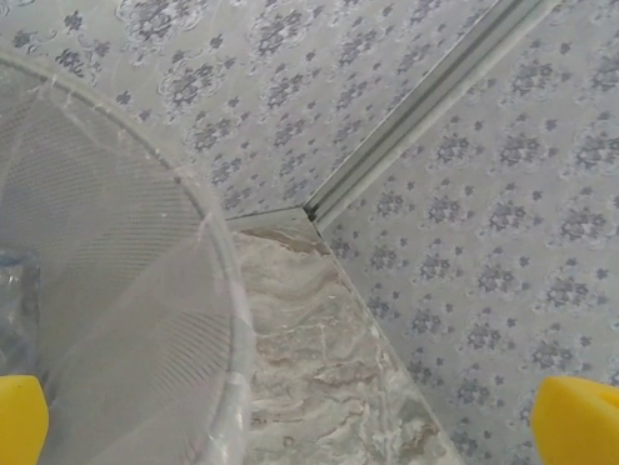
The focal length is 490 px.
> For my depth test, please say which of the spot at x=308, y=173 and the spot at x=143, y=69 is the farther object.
The spot at x=308, y=173.
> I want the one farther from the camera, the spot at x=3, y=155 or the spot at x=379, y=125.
The spot at x=379, y=125.
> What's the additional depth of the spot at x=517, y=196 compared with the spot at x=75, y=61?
31 centimetres.
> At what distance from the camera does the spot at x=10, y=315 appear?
32 centimetres.
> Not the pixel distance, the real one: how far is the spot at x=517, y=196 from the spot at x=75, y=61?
53 centimetres.
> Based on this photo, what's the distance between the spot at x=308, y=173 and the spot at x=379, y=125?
12 centimetres.
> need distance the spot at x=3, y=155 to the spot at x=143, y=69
16 centimetres.
